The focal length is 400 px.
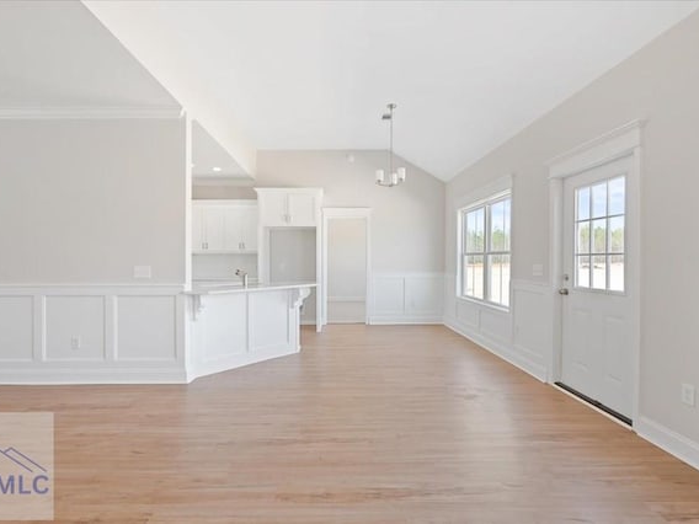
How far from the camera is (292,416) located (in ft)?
10.2

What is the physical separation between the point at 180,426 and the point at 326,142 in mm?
5226

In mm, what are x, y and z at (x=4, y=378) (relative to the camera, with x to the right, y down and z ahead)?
(-3374, 1135, 3806)

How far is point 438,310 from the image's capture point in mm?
7665

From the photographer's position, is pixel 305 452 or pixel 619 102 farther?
pixel 619 102

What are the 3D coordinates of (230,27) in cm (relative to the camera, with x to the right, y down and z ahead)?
(-94, -186, 315)

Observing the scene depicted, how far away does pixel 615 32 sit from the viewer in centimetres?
274

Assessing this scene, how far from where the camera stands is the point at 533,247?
14.3 feet

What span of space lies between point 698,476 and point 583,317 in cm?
148

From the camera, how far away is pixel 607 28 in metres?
2.73

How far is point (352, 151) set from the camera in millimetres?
7443

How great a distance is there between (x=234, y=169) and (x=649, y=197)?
5.56 metres

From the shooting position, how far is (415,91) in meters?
4.36

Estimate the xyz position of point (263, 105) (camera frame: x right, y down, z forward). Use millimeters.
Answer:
(-1074, -1960, 4981)

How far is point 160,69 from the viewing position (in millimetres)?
3325

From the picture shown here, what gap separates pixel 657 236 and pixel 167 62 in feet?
13.1

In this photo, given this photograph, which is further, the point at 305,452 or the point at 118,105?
the point at 118,105

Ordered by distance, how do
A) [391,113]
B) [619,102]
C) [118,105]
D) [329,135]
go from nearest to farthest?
1. [619,102]
2. [118,105]
3. [391,113]
4. [329,135]

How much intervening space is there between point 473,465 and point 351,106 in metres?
4.20

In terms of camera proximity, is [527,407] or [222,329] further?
[222,329]

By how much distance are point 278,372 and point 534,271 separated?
2.93 m

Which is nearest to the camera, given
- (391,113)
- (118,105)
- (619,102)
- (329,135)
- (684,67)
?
(684,67)

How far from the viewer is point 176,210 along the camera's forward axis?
391 cm
